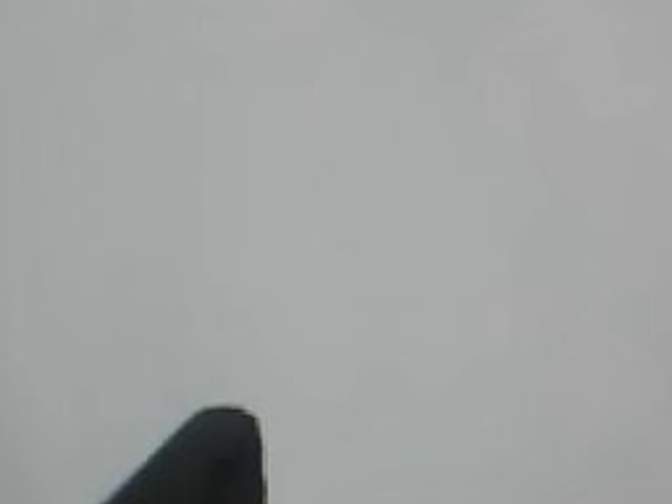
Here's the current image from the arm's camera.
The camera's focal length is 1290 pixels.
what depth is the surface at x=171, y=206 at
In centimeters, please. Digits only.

41.2

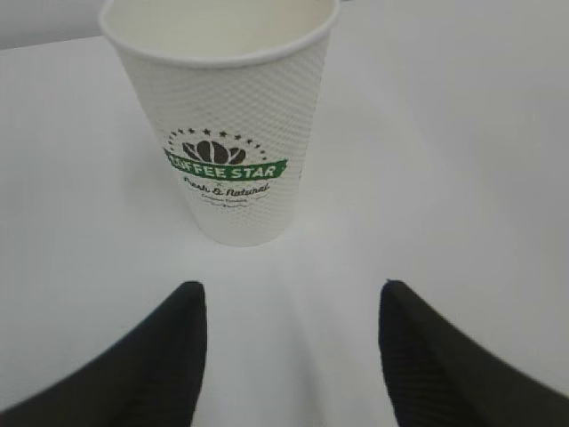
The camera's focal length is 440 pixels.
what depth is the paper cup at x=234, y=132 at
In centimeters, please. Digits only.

17.3

